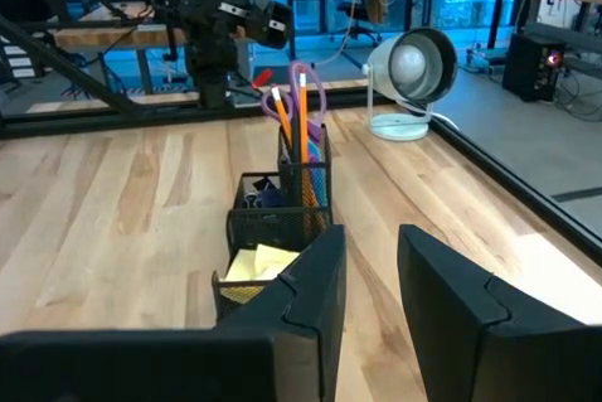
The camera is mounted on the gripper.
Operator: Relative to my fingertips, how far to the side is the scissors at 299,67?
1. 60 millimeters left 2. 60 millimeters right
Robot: 1
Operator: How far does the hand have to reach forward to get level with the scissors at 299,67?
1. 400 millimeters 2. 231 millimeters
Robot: 1
